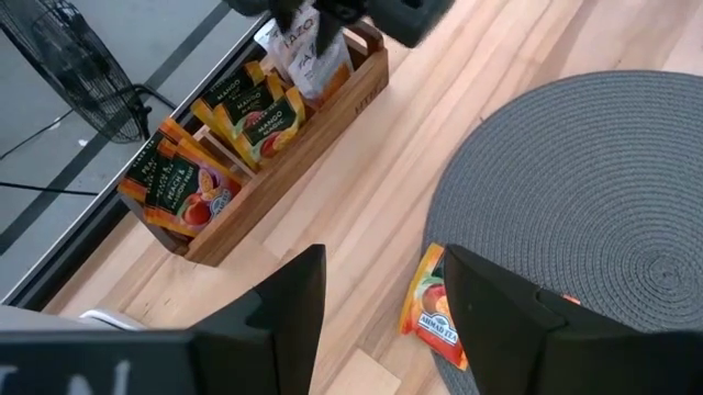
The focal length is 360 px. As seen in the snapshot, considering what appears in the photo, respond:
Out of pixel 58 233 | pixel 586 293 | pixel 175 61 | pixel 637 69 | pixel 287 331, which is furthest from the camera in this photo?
pixel 175 61

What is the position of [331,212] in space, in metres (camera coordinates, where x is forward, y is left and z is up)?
(0.318, 0.021, -0.010)

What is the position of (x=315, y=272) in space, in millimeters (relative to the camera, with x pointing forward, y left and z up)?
(87, 9, -17)

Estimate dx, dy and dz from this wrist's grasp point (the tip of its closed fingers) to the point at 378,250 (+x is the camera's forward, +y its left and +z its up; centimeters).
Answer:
(19.3, -1.0, -2.3)

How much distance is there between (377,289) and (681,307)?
22.7cm

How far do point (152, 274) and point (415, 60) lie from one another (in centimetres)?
32.3

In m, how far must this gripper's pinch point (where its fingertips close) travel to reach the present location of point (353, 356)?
0.20

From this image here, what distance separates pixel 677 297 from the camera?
0.868 feet

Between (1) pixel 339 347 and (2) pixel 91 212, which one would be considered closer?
(1) pixel 339 347

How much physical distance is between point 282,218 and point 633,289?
0.29m

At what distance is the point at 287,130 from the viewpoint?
285 mm

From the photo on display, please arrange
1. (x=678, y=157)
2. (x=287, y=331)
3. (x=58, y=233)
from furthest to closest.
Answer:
(x=58, y=233)
(x=678, y=157)
(x=287, y=331)

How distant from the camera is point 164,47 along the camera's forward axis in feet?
4.88

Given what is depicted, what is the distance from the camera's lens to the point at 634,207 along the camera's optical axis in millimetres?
288

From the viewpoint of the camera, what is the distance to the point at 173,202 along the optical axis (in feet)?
0.87

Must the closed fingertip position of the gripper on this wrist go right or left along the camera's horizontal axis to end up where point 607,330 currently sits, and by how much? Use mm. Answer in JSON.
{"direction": "right", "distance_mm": 31}

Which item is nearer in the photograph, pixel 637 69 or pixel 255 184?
pixel 255 184

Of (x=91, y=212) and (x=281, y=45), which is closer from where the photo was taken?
(x=281, y=45)

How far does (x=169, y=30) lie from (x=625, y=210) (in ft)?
5.78

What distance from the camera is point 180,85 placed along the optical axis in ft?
4.64

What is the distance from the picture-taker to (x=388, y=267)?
0.974 feet

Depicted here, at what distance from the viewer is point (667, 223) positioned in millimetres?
282

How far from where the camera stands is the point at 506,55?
34.7cm

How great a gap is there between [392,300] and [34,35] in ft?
4.33

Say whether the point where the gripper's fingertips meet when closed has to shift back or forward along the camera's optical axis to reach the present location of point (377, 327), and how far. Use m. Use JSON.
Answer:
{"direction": "forward", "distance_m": 0.174}

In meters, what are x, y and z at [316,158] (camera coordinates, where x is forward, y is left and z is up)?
(0.332, 0.035, 0.039)

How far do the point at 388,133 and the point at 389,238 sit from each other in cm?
10.1
